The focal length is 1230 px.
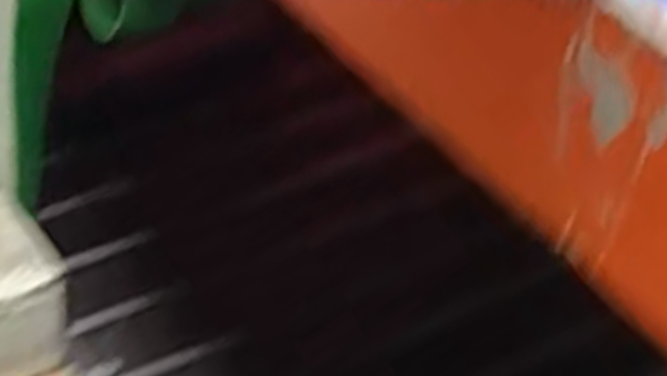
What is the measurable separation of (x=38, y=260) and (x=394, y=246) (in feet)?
1.248

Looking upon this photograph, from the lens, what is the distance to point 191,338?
3.135 feet

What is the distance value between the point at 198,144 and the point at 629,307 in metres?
0.744

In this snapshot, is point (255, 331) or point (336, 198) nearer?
point (255, 331)

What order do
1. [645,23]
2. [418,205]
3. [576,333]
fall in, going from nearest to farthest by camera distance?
[645,23], [576,333], [418,205]

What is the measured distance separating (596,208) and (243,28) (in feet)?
2.497

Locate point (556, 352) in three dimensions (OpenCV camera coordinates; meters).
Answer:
(0.172, 0.127, 0.972)

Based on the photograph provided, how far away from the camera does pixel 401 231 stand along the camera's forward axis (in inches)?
42.94

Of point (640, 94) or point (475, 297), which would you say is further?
point (475, 297)

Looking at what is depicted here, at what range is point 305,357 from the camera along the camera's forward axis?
98.1 cm

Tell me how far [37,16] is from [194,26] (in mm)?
362

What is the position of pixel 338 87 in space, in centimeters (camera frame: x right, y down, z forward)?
(0.4, -9.6, 117.6)

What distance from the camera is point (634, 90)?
1.309ft

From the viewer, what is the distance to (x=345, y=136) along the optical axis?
116.4cm

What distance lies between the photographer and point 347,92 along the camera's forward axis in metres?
1.176

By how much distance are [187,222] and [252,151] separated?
0.109 meters

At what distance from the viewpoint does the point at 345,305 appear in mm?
1041

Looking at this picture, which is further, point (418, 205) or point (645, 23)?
point (418, 205)

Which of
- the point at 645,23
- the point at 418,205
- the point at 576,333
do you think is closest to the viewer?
the point at 645,23

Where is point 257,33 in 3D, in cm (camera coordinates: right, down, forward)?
(-7.3, -14.7, 116.3)

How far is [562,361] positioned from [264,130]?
361mm

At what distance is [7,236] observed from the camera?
818 mm

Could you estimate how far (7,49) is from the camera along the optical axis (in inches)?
31.70
